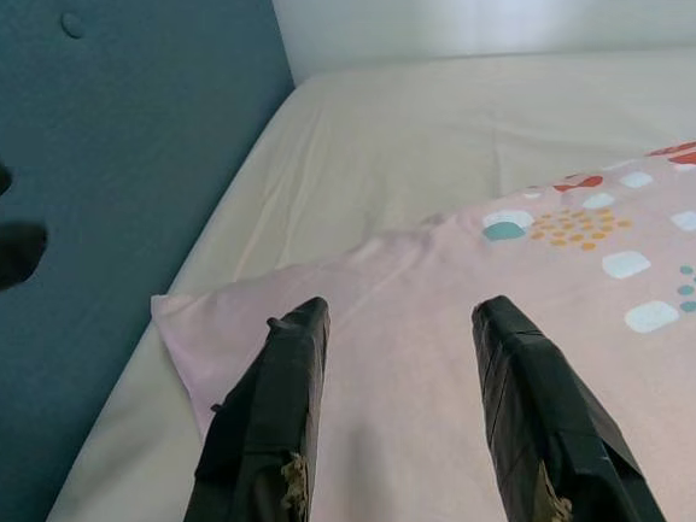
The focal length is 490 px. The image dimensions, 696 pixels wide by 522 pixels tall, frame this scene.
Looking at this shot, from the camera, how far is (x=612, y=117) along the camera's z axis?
25.25 inches

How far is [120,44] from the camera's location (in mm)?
486

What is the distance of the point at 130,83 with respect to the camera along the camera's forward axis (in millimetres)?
502

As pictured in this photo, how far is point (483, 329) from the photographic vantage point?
99 mm

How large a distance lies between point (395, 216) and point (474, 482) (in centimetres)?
39.1

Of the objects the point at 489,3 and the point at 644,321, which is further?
the point at 489,3

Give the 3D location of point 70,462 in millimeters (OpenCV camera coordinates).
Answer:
(-252, 183, 447)

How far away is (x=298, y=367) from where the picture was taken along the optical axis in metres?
0.08

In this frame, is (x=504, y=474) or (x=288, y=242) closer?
(x=504, y=474)

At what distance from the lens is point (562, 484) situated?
0.209 feet

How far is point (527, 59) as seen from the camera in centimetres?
81.0

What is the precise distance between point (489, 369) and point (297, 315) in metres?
0.04

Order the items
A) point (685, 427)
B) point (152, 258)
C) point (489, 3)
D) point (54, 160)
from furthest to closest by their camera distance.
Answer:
point (489, 3), point (152, 258), point (54, 160), point (685, 427)

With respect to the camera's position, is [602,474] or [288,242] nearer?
[602,474]

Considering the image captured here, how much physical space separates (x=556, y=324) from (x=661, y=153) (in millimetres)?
210

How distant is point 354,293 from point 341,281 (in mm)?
21

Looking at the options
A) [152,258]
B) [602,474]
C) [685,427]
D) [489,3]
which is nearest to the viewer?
[602,474]

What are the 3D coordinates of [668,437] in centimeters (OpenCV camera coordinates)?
(13.6, 7.4, 20.5)

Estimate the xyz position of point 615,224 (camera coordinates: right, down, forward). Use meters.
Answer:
(0.161, -0.022, 0.292)

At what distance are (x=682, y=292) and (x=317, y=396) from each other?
0.23 meters

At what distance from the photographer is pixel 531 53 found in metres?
0.82

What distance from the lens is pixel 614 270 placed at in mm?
263
